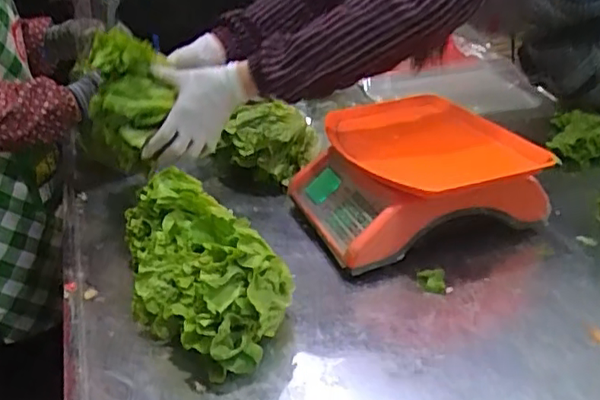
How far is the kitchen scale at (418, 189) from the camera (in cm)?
87.7
